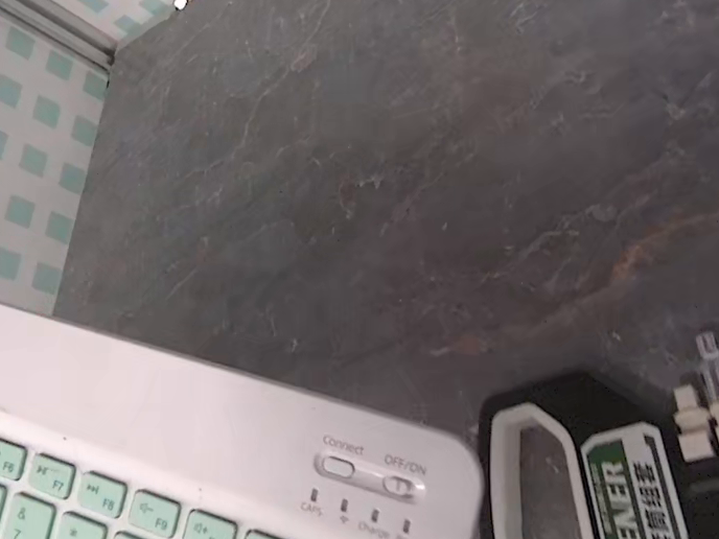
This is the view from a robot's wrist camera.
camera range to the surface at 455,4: 439 mm
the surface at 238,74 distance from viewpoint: 591 mm
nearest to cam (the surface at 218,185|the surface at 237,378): The surface at 237,378
